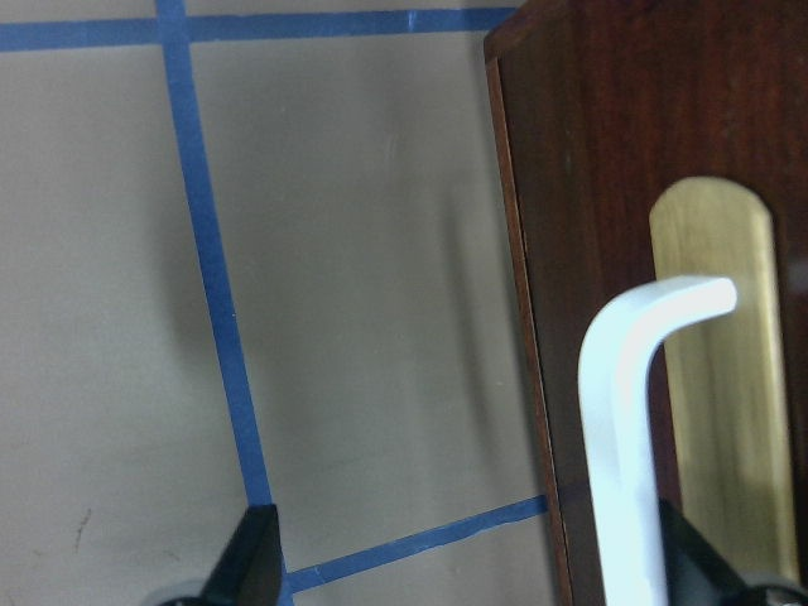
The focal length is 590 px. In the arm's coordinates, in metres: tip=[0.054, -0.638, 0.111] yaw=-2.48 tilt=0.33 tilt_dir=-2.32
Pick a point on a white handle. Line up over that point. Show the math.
White handle: pixel (624, 337)
Spot straight below the gripper: (357, 417)
Gap right in the image ≈ 0.032 m
Gap up in the image ≈ 0.050 m
Image right, in the arm's axes = (cos(yaw), sin(yaw)) = (cos(-2.48), sin(-2.48)) = (-0.789, -0.614)
Image up, in the arm's axes = (-sin(yaw), cos(yaw)) = (0.614, -0.789)
Move = gap right · image right + gap up · image up = 0.032 · (-0.789, -0.614) + 0.050 · (0.614, -0.789) = (0.005, -0.059) m
New position = tip + move = (0.054, -0.638) + (0.005, -0.059) = (0.059, -0.697) m
Distance to move = √(0.005² + (-0.059)²) = 0.059 m
Lined up before moving (within 0.02 m)? 0.059 ≥ 0.02, so no
